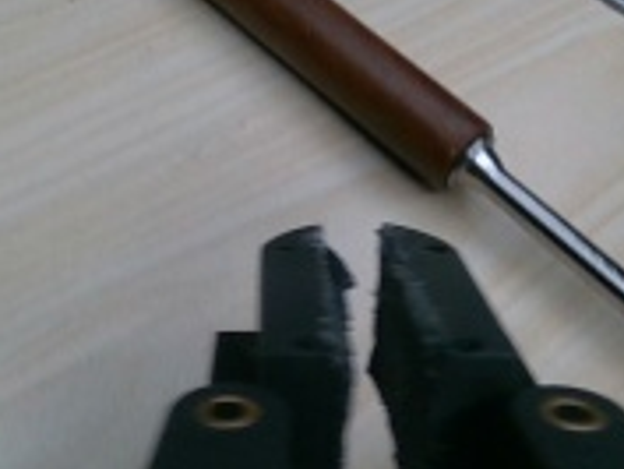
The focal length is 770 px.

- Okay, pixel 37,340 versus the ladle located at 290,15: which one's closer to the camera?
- Pixel 37,340
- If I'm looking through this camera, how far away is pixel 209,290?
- About 15.6 centimetres
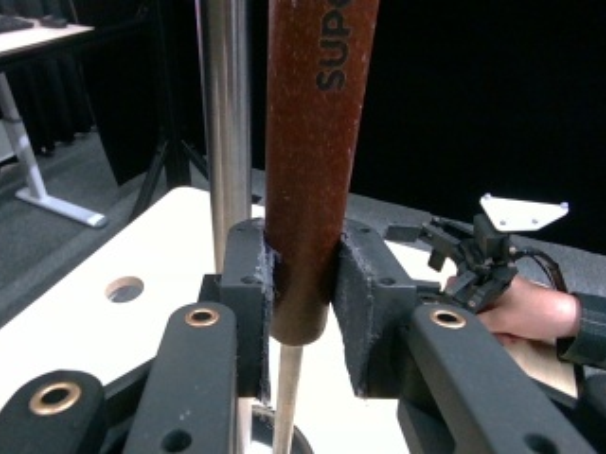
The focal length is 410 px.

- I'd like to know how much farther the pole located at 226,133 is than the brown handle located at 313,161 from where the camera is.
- About 6.6 centimetres
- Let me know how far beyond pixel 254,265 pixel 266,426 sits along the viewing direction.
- About 28.6 centimetres
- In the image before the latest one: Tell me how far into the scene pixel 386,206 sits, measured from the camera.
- About 17.1 centimetres
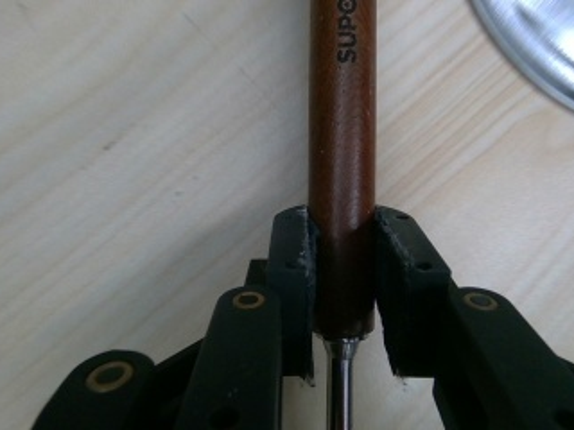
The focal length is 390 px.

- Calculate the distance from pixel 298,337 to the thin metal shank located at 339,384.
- About 2.1 centimetres
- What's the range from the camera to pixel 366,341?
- About 12.0 centimetres
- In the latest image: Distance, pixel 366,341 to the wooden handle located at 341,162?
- About 6.1 centimetres
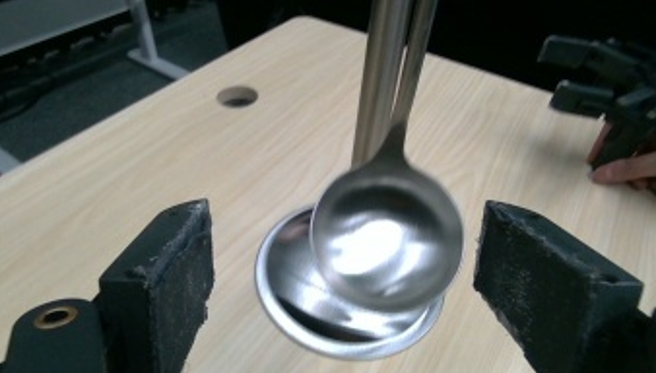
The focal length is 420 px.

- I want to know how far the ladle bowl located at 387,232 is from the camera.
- About 19.3 centimetres
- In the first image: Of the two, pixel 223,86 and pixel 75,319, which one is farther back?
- Pixel 223,86
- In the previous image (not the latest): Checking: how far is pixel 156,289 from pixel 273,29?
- About 9.2 centimetres
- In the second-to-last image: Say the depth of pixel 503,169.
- About 12.6 centimetres
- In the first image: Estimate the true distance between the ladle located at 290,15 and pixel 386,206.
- About 5.1 centimetres
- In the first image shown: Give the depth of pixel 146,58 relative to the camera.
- About 18.7 centimetres
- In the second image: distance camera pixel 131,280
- About 52.6 centimetres
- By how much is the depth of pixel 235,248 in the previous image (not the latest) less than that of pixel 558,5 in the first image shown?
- 8.8 centimetres
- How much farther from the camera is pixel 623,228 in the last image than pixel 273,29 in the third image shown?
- 25.8 centimetres
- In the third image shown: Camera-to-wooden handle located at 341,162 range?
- About 9.0 centimetres
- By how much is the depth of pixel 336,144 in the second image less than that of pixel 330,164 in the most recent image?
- 34.3 centimetres
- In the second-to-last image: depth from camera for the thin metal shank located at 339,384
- About 8.8 centimetres
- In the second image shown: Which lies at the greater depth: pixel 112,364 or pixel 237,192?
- Pixel 112,364
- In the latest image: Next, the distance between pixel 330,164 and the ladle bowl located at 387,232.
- About 23.8 centimetres
